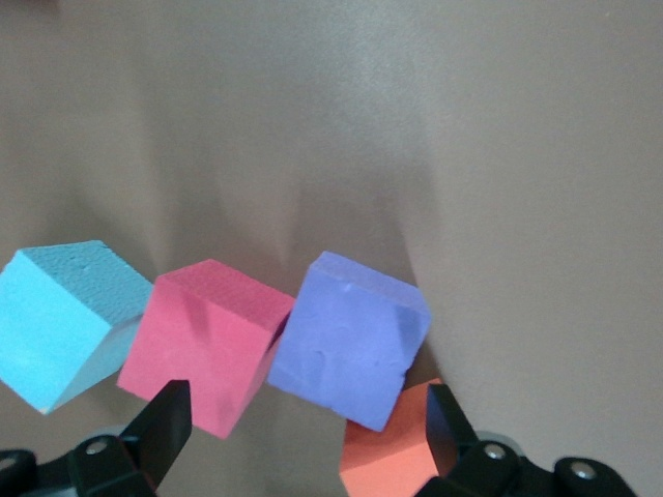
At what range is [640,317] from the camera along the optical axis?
0.22m

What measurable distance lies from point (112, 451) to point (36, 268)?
0.13 m

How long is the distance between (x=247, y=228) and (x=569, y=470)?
7.50 inches

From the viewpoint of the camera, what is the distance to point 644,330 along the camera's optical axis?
222 mm

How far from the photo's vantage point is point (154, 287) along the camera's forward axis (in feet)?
0.60

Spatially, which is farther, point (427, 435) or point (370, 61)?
point (370, 61)

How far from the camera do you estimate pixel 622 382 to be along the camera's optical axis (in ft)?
0.74

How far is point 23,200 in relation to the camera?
0.25 meters

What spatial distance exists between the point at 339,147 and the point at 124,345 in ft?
0.55

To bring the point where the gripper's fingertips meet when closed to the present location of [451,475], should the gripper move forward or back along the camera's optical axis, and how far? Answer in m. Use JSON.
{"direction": "back", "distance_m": 0.073}

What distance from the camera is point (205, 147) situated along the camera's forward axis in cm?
23.5

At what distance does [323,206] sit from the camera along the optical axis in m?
0.23

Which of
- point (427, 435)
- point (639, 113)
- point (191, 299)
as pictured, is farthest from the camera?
point (639, 113)

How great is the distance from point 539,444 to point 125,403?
25.8cm

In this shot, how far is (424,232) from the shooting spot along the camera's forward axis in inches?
8.97

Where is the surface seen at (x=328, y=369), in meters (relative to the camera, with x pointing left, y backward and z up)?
(0.003, -0.182, -0.053)

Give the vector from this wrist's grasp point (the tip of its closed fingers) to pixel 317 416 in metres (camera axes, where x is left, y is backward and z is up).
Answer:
(0.000, -0.082, -0.039)

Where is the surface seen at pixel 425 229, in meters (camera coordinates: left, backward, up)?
(-0.051, -0.228, 0.013)

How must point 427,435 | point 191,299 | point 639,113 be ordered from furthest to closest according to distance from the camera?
point 639,113
point 191,299
point 427,435

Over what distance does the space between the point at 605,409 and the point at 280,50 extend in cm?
27.7

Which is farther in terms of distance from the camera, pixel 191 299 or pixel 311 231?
pixel 311 231

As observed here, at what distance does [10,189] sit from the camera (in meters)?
0.25

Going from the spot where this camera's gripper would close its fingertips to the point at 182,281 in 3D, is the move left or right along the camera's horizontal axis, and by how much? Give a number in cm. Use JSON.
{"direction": "left", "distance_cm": 6.2}

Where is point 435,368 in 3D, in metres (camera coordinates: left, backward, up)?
(-0.059, -0.236, -0.068)

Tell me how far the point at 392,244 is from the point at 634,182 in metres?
0.13

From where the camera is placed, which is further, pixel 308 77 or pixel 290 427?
pixel 290 427

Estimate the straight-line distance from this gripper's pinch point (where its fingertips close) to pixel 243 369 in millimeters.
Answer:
38
